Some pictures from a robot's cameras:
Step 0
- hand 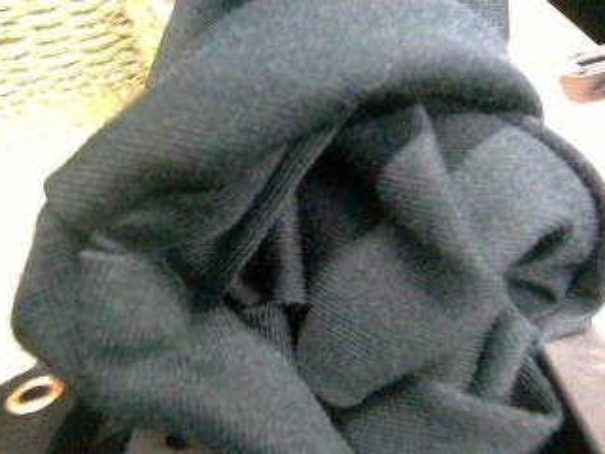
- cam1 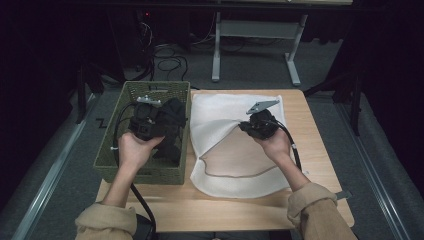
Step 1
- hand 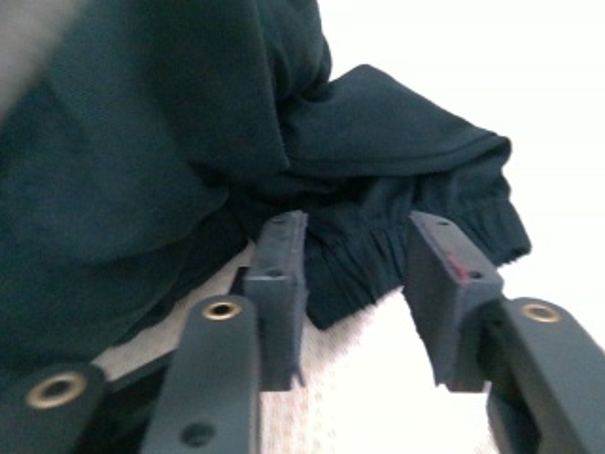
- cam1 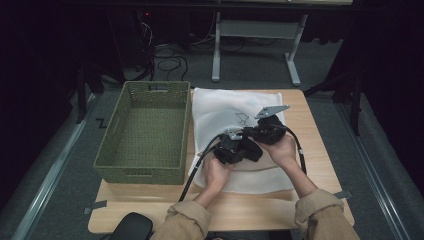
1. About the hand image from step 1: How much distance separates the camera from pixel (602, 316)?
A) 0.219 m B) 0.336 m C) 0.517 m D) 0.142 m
D)
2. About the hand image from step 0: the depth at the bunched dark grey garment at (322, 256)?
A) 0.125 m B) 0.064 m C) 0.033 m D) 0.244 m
B)
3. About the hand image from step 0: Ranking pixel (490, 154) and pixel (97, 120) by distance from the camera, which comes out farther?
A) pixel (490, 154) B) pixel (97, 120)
B)
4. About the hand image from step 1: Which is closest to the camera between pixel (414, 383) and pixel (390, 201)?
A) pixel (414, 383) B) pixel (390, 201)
A)
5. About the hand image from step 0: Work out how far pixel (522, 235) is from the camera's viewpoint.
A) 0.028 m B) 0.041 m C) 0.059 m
C)
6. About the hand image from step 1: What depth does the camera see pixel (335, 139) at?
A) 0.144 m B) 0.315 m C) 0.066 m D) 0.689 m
A)
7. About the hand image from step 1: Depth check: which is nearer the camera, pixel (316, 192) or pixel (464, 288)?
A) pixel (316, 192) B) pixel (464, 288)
B)
